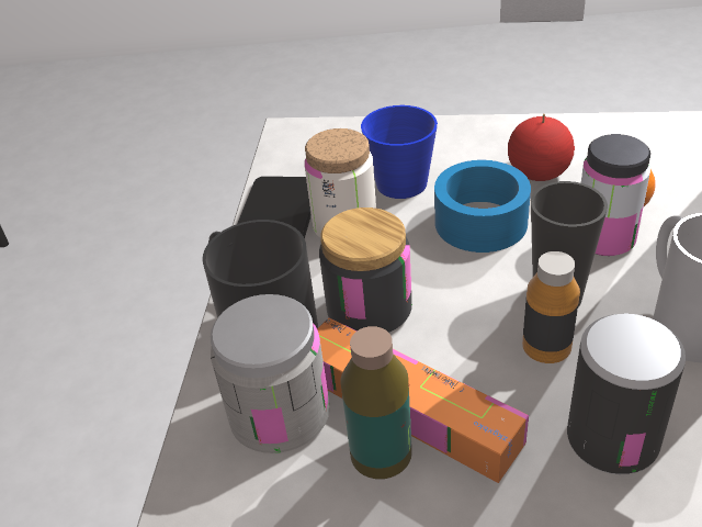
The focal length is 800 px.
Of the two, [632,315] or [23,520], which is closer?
[632,315]

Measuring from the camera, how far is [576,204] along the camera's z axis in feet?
2.394

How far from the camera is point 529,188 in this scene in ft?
2.721

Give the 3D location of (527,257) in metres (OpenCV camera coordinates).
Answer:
(0.181, -0.006, 0.820)

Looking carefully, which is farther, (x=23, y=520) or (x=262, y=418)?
(x=23, y=520)

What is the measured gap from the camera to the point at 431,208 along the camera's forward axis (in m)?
0.896

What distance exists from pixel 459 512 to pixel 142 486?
1292mm

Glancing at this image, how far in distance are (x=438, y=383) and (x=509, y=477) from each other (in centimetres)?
9.2

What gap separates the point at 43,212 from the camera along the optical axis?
2548mm

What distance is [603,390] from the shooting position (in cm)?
56.4

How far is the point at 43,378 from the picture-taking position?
2015mm

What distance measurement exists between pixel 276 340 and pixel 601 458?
0.867ft

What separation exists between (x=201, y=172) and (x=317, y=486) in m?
2.120

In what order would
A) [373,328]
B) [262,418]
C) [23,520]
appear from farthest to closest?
[23,520] > [262,418] > [373,328]

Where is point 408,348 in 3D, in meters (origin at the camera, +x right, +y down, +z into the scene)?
(0.053, 0.078, 0.738)

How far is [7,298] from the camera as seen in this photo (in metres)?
2.253

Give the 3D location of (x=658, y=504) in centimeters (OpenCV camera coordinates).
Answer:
(23.2, 18.2, 59.6)

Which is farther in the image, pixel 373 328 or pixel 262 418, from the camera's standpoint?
pixel 262 418

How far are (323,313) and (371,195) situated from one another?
13.8 centimetres

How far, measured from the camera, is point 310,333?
0.615 metres

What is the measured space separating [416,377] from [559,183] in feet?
0.730

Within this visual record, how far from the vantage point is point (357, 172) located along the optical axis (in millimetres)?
802

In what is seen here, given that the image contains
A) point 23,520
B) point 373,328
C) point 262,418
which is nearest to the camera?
point 373,328
